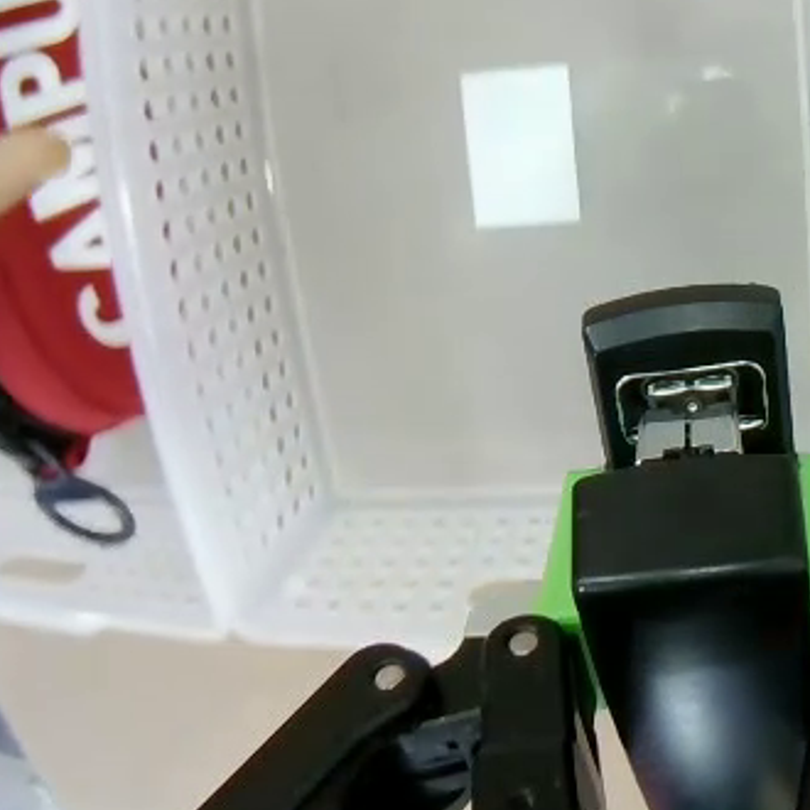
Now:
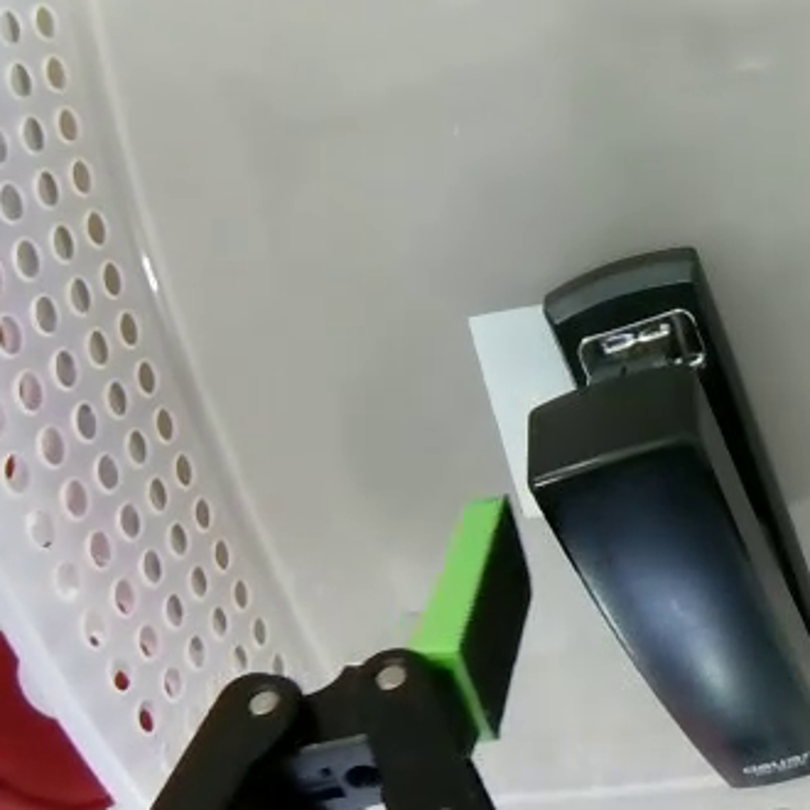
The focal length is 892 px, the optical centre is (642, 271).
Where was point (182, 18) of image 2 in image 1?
out of view
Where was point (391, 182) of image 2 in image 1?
out of view
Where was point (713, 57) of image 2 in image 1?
out of view
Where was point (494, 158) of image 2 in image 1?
out of view
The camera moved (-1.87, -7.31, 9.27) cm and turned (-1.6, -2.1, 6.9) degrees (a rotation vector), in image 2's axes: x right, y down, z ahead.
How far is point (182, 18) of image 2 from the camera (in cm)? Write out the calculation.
In image 1: out of view, so can't triangulate
Depth by eye ~ 17.0 cm
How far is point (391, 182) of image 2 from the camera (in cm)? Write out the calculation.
In image 1: out of view, so can't triangulate
Depth by eye ~ 17.8 cm
